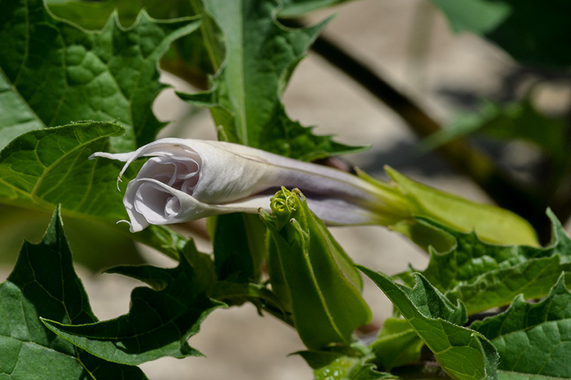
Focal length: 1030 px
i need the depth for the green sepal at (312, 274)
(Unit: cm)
19.1 cm.
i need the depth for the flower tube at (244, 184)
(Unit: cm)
19.2 cm.
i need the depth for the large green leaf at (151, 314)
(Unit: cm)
19.6 cm.
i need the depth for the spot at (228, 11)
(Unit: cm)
23.9 cm.
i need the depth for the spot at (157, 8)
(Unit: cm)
28.1 cm.
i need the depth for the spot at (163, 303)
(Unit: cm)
19.8 cm.
